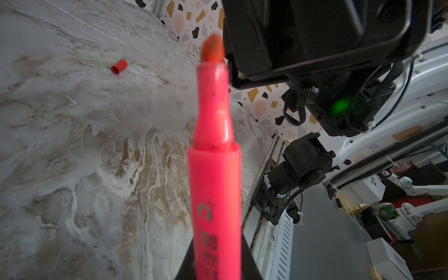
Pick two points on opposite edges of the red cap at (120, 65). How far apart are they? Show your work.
True size ≈ 3.6 cm
Edge pixels: (112, 72), (126, 61)
Size in pixels = √((126 − 112)² + (72 − 61)²) = 18 px
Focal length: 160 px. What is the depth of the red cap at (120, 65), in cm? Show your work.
Distance from the camera = focal length × true size / size in pixels = 160 × 3.6 / 18 = 32.0 cm
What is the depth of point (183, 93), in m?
0.43
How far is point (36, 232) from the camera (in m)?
0.14
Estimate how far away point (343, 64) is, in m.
0.08
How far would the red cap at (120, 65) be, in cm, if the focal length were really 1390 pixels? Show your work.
Distance from the camera = focal length × true size / size in pixels = 1390 × 3.6 / 18 = 278.0 cm
